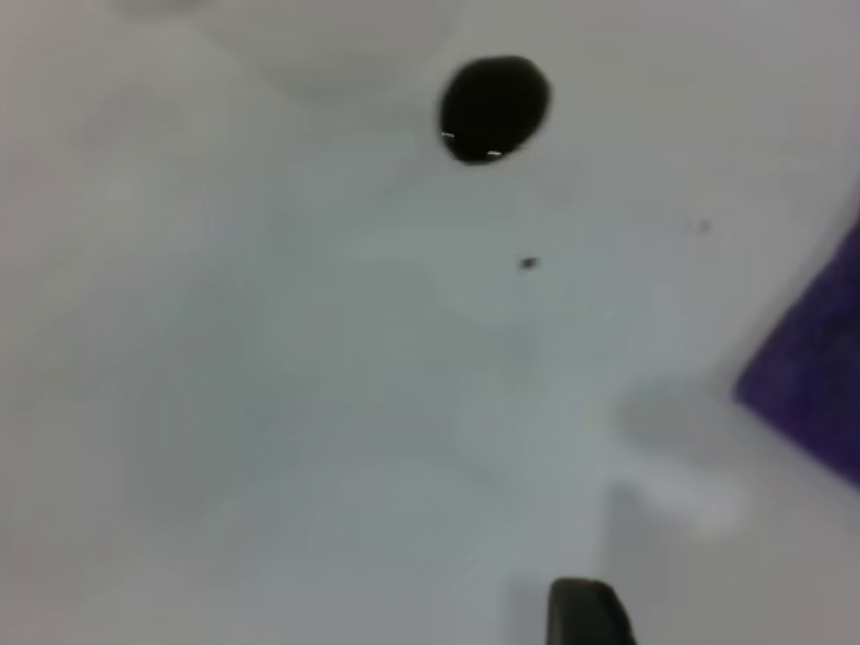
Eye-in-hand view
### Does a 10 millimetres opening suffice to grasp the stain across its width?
no

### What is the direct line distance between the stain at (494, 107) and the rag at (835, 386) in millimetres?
140

